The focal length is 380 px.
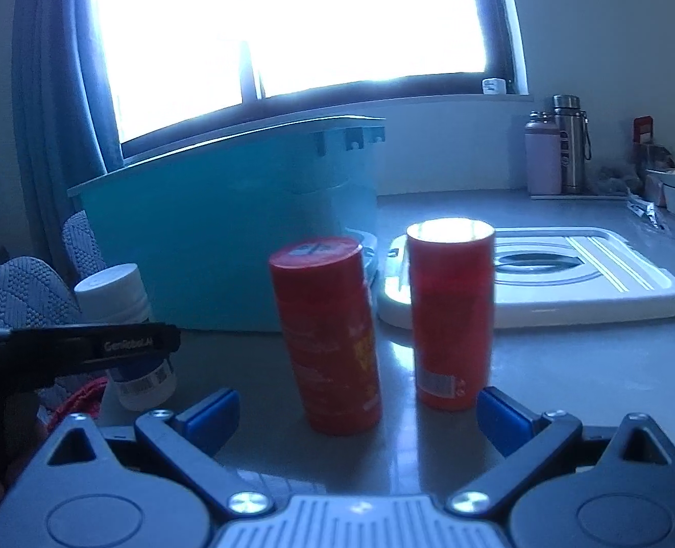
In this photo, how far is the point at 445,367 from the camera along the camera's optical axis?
203 mm

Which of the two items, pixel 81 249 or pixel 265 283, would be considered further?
pixel 81 249

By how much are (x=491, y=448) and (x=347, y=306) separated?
0.11 metres

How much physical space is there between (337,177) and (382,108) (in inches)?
26.12

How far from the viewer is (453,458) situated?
0.587ft

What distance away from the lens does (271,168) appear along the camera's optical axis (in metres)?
0.25

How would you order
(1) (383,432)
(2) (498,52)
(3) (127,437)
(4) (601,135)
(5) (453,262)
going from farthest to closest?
(2) (498,52) > (4) (601,135) > (1) (383,432) > (5) (453,262) > (3) (127,437)

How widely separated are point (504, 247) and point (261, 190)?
0.967ft

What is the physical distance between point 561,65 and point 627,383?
84.5 cm

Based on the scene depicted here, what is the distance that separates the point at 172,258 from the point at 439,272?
239mm

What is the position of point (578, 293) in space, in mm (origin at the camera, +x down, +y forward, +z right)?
(15, 285, 213)

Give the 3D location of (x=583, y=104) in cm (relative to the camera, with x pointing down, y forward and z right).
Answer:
(-42.6, 70.7, 59.0)

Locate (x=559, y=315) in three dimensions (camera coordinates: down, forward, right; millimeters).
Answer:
(31, 264, 177)

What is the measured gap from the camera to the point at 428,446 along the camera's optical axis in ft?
0.63

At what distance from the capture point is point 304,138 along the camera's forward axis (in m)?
0.24

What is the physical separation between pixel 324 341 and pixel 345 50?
1.03 meters

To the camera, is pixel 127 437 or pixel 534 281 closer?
pixel 127 437

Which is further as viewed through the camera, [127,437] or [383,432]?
[383,432]

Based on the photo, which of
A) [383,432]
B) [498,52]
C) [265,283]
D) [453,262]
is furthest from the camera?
[498,52]

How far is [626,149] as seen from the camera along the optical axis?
705 mm

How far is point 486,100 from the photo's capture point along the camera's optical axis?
0.78 metres

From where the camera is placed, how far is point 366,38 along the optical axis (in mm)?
931

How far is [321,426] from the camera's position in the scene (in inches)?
8.45
